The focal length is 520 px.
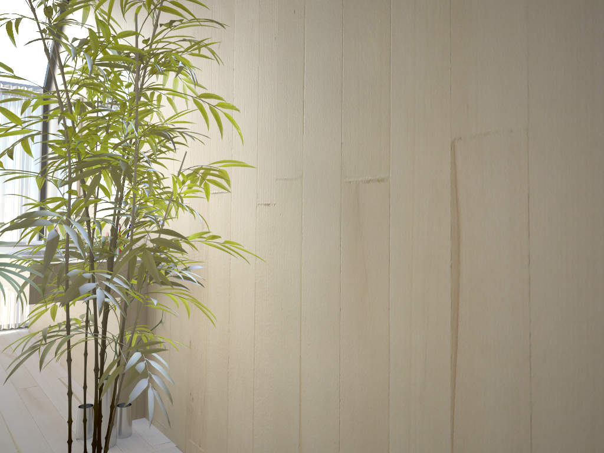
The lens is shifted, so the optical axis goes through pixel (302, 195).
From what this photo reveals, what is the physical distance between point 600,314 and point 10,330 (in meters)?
4.81

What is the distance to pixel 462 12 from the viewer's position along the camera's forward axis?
45.1 inches

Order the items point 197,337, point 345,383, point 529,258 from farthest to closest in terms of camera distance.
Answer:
point 197,337 > point 345,383 > point 529,258

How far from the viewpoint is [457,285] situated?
44.4 inches

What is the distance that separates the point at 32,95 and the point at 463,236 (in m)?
4.46

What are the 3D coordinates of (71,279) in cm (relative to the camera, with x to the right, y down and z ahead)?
(-106, 39, 239)

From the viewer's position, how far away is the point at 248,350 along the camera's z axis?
1.81 m

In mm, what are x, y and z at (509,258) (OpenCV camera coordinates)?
(411, 125, 1032)

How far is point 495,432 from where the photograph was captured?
3.42 ft

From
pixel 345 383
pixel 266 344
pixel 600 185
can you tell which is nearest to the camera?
pixel 600 185

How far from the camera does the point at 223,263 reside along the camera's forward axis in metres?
1.98

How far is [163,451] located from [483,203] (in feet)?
5.97

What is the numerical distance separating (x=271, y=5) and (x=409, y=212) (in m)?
0.94

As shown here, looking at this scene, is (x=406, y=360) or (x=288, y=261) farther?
(x=288, y=261)

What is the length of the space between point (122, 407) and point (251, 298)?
1065 millimetres

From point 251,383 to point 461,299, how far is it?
3.09ft

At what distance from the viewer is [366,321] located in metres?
1.35

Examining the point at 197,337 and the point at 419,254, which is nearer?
the point at 419,254

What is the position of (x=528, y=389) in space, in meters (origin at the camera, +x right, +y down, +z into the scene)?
(0.43, 0.37, 0.99)

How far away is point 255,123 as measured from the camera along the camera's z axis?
183 centimetres

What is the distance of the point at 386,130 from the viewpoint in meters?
1.32

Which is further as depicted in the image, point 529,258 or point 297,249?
point 297,249

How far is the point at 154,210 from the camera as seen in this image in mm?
1591
